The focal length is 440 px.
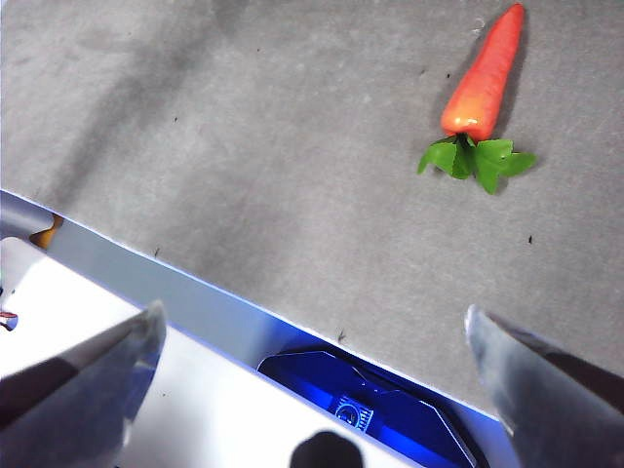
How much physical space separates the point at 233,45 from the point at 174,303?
1027 mm

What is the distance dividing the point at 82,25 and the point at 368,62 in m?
0.47

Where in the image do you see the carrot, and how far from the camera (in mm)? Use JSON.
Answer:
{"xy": [481, 94], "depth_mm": 343}

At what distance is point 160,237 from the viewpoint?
0.46 meters

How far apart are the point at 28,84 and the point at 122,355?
0.71m

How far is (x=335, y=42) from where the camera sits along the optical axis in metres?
0.46

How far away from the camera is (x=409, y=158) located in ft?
1.27

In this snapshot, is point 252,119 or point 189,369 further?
point 252,119

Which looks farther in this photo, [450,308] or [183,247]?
[183,247]

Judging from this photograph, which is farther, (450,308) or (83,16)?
(83,16)

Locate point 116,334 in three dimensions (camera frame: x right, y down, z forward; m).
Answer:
(-0.049, 0.025, 0.107)

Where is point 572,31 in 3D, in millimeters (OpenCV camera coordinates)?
(211, -168, 368)

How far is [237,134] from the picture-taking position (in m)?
0.47

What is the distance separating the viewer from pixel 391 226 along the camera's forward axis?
1.228 ft

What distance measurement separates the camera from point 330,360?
1.04 m

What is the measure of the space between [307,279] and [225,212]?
11.8 centimetres

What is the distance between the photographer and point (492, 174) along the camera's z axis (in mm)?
338

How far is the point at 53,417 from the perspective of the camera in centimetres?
8.2
